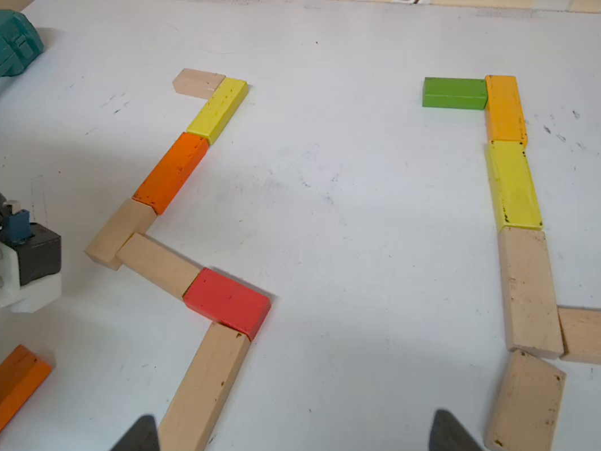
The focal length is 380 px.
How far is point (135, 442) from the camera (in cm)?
8.4
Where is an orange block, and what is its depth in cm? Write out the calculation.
Pixel: (164, 182)
Edges: (147, 205), (197, 135)
Apparent span = √((197 - 147)² + (205 - 135)²) = 86 px
Real span ≈ 9.1 cm
Depth = focal length × real span / apparent span = 380 × 9.1 / 86 = 40.2 cm
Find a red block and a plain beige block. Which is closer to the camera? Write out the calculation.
Red block: at (216, 296), depth ≈ 29.6 cm
Plain beige block: at (194, 409), depth ≈ 25.1 cm
Compare the depths: 25.1 < 29.6
Closer: plain beige block
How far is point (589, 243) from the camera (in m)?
0.304
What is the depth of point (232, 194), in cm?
37.5
